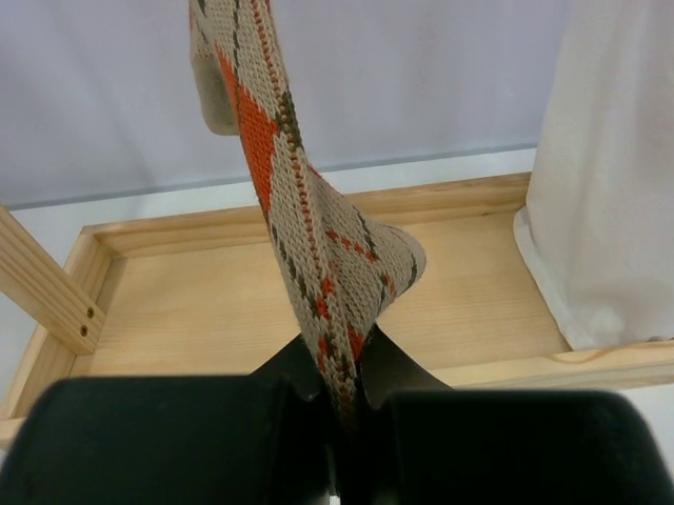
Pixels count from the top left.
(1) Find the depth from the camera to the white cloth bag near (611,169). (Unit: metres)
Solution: Approx. 0.327 m.
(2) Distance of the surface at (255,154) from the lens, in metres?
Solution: Approx. 0.079 m.
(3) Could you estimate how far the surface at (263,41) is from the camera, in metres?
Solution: Approx. 0.073 m.
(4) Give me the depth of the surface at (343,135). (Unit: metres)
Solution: Approx. 0.577 m.
